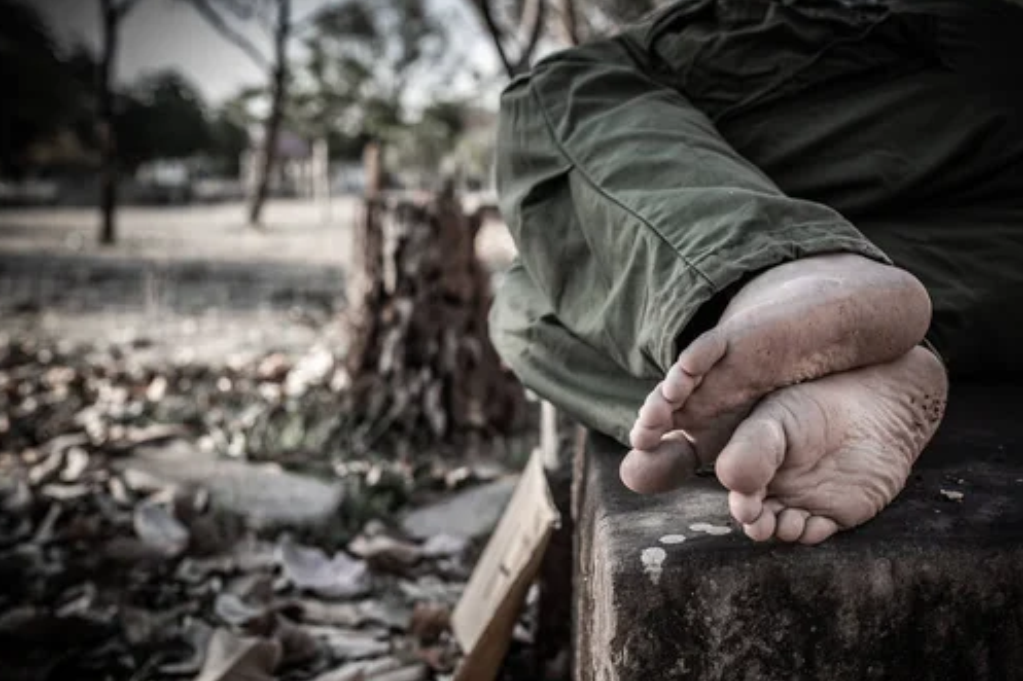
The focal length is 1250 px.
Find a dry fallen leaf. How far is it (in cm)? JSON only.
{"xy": [235, 667], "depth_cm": 129.4}
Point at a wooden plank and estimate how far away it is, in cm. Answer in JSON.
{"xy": [497, 597], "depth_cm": 124.1}
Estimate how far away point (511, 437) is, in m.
2.233
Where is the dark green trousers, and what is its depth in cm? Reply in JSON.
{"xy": [799, 177], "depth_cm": 119.3}
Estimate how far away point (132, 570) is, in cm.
159.2
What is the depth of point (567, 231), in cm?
111.7
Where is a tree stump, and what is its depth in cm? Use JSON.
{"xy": [422, 330], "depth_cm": 218.6}
